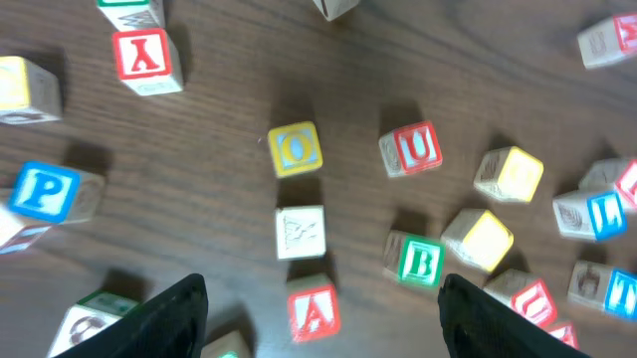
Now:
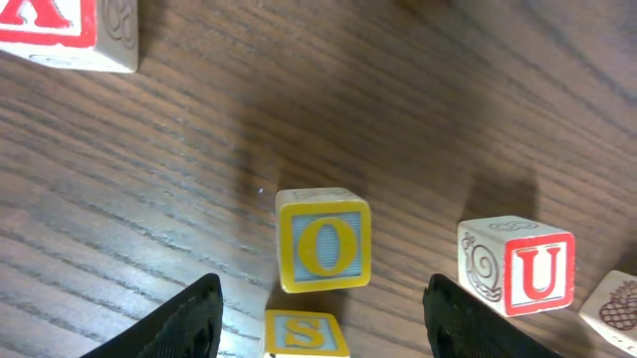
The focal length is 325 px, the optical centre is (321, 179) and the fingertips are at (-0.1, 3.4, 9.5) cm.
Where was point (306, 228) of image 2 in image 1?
[284, 140]
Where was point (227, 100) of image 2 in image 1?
[232, 96]
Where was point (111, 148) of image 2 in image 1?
[177, 132]
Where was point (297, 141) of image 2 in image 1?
[274, 110]
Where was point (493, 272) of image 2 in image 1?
[394, 153]
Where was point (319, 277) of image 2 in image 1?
[296, 164]
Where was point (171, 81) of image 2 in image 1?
[201, 91]
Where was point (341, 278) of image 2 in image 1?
[307, 163]
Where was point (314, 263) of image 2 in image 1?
[291, 156]
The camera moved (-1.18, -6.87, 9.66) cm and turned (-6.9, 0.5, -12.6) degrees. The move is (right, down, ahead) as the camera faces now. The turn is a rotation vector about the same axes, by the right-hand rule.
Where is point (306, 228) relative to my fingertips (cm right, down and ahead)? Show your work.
In image 1: (284, 140)
Lens distortion: small
Without the rotation = (284, 140) rotated by (6.9, -0.5, 12.6) degrees = (294, 92)
Shift in y = 92 - 228 = -136 px
Pixels from centre = 92 - 179 = -87 px
Depth = (focal length * move down - pixels from centre * move ahead) / shift = (325 * (-6.87) - (-87) * 9.66) / (-136) = (-2232.75 - (-840.42)) / (-136) = -1392.33 / (-136) = 10.2 cm
Right of the camera = (x - centre x) * depth / focal length = (306 - 321) * 10.2 / 325 = -0.5 cm
Down from the camera = (y - centre y) * depth / focal length = (228 - 179) * 10.2 / 325 = 1.5 cm
From the fingertips = (right, down, depth) - fingertips = (-0.5, 1.5, 10.2) - (-0.1, 3.4, 9.5) = (-0.4, -1.9, 0.7) cm
Is that point where the fingertips would close? maybe
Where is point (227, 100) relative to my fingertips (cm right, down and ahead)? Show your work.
In image 1: (232, 96)
Lens distortion: small
Without the rotation = (232, 96) rotated by (6.9, -0.5, 12.6) degrees = (251, 34)
Shift in y = 34 - 100 = -66 px
Pixels from centre = 34 - 179 = -145 px
Depth = (focal length * move down - pixels from centre * move ahead) / shift = (325 * (-6.87) - (-145) * 9.66) / (-66) = (-2232.75 - (-1400.7)) / (-66) = -832.05 / (-66) = 12.6 cm
Right of the camera = (x - centre x) * depth / focal length = (227 - 321) * 12.6 / 325 = -3.6 cm
Down from the camera = (y - centre y) * depth / focal length = (100 - 179) * 12.6 / 325 = -3.1 cm
From the fingertips = (right, down, depth) - fingertips = (-3.6, -3.1, 12.6) - (-0.1, 3.4, 9.5) = (-3.5, -6.5, 3.1) cm
Is that point where the fingertips would close? no
